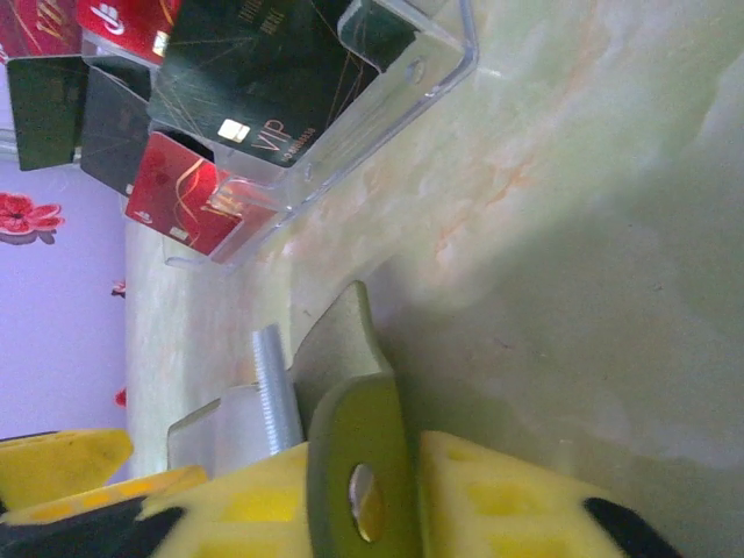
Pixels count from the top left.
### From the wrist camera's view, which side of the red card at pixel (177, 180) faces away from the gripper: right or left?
Left.

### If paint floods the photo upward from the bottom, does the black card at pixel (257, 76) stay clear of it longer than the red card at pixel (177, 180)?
Yes.

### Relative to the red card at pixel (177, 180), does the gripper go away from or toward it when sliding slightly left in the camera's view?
Toward.

